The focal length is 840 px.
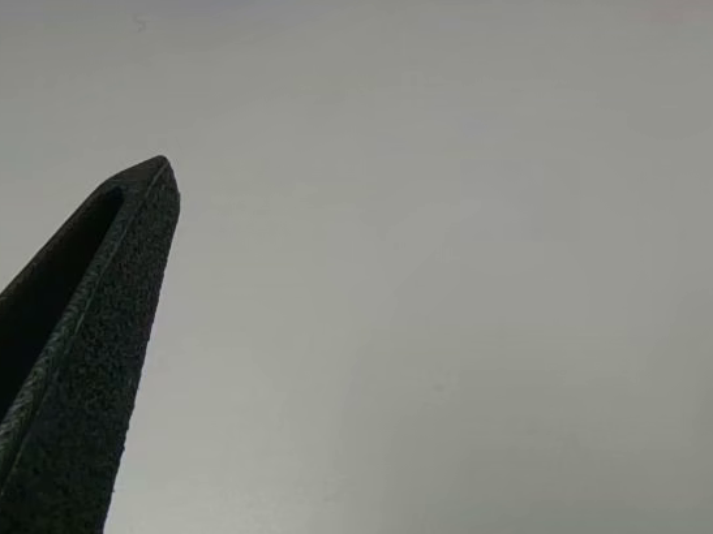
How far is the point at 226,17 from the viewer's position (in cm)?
45.1

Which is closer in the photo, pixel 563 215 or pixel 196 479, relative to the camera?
pixel 196 479

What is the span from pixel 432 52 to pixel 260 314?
178mm

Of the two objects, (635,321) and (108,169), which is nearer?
(635,321)

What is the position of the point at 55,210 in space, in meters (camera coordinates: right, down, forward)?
(-0.120, -0.024, 0.355)

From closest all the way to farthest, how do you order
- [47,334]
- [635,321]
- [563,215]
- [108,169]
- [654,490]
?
[47,334] → [654,490] → [635,321] → [563,215] → [108,169]

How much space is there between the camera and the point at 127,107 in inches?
15.80

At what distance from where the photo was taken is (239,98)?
15.65 inches

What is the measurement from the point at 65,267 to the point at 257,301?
0.207 m

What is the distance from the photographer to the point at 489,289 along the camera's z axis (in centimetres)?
29.7

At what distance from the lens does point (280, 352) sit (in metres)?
0.289

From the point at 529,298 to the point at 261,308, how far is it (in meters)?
0.094

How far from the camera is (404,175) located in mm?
345

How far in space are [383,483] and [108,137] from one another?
21.7 centimetres

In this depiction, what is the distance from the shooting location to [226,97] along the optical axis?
1.308 ft

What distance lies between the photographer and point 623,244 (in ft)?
1.001

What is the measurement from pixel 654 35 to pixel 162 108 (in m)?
0.242

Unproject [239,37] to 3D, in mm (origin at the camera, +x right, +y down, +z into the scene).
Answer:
(-60, -119, 437)

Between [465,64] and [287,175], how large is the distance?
4.37 inches

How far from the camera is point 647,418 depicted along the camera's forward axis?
0.253 metres

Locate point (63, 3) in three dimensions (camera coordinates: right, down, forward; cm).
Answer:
(-16.2, -14.8, 47.9)

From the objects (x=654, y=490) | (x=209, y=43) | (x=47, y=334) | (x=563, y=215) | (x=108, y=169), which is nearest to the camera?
(x=47, y=334)

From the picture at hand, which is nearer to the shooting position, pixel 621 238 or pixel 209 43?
pixel 621 238
